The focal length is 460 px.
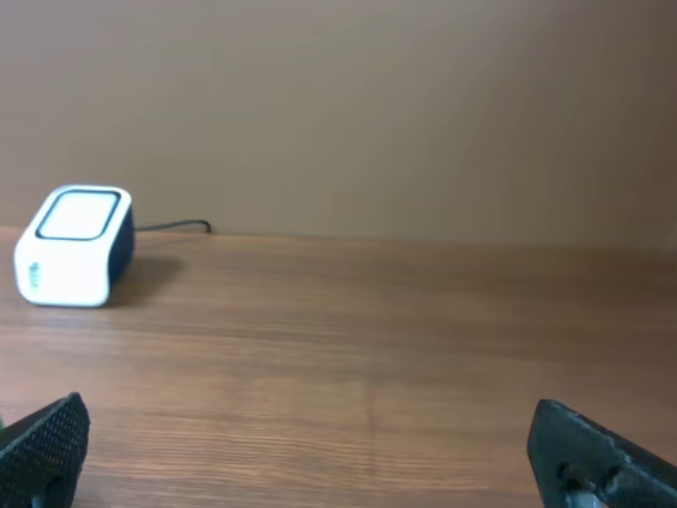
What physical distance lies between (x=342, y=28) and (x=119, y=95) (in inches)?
10.98

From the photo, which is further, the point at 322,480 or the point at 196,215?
the point at 196,215

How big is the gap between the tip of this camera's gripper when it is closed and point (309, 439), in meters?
0.247

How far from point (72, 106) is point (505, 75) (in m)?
0.529

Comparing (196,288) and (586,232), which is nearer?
(196,288)

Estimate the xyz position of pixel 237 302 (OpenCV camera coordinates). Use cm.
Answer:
(-10.6, 5.1, 47.5)

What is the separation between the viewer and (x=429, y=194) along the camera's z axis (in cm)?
62.1

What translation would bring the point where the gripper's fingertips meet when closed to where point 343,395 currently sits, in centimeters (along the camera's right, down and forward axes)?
(1.0, 7.8, 27.0)

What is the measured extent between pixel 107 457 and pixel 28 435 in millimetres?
262

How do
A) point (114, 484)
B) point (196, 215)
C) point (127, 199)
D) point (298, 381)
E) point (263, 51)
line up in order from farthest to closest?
1. point (196, 215)
2. point (263, 51)
3. point (127, 199)
4. point (298, 381)
5. point (114, 484)

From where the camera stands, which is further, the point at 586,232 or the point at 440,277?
the point at 586,232

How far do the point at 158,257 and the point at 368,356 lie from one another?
0.297 metres

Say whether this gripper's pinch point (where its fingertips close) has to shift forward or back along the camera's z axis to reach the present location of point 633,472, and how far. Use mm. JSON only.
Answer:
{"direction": "back", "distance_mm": 26}

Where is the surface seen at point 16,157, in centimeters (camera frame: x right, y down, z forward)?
(-41.8, -12.5, 56.3)

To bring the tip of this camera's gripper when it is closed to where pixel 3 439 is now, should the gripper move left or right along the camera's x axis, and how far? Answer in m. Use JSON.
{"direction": "left", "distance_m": 0.047}

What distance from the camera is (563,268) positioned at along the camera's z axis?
60.6 cm

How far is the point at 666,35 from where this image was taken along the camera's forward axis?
55.0cm

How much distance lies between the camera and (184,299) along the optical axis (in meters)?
0.469

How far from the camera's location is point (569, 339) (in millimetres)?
463

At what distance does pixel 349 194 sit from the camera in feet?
2.016

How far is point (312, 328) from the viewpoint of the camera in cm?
44.4

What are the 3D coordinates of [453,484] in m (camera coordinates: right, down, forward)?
(0.074, 0.149, 0.301)

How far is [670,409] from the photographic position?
38.4 cm

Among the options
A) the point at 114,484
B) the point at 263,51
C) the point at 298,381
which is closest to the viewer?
the point at 114,484

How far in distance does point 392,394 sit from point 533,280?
0.948 ft

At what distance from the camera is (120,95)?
53.8 cm

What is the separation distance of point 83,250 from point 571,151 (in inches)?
23.23
